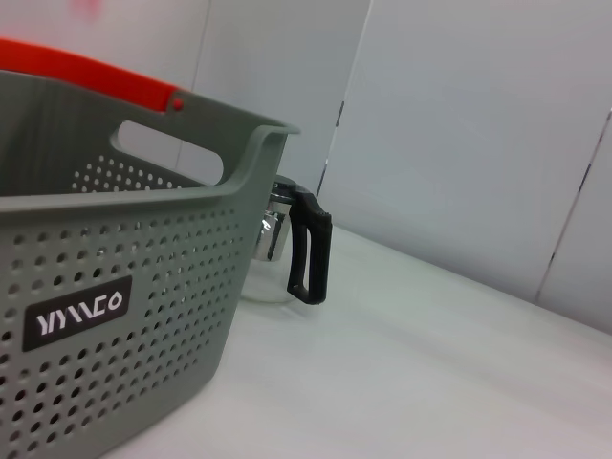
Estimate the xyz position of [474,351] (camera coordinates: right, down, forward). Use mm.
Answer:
(188, 127, 629)

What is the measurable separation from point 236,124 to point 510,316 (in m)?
0.52

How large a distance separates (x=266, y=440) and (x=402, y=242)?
2.050 feet

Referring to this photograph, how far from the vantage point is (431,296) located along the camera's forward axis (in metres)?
0.77

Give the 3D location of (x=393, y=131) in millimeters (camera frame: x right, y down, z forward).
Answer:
(152, -165, 946)

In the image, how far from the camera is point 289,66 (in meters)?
0.87

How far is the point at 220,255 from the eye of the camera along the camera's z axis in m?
0.36

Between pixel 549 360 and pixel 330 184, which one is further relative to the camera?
pixel 330 184

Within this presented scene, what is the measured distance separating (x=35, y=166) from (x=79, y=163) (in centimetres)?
3.7

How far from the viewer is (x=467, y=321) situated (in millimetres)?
710

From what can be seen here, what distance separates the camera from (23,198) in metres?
0.22

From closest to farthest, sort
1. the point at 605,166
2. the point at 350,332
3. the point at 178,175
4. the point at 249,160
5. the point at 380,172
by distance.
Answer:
the point at 249,160
the point at 178,175
the point at 350,332
the point at 605,166
the point at 380,172

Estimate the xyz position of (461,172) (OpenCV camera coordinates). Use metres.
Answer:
(0.251, -0.094, 0.908)

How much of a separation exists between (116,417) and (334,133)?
0.74 meters

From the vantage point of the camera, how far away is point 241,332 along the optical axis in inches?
20.60

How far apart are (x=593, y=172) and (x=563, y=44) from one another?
0.18m

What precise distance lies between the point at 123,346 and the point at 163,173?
0.20 m

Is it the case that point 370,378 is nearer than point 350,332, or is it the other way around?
point 370,378

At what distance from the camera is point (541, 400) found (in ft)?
1.84

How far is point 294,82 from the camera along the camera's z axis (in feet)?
2.89

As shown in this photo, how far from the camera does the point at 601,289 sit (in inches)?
33.31

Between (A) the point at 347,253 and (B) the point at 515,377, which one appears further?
(A) the point at 347,253

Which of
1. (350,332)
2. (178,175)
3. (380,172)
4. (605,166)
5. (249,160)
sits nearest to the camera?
(249,160)
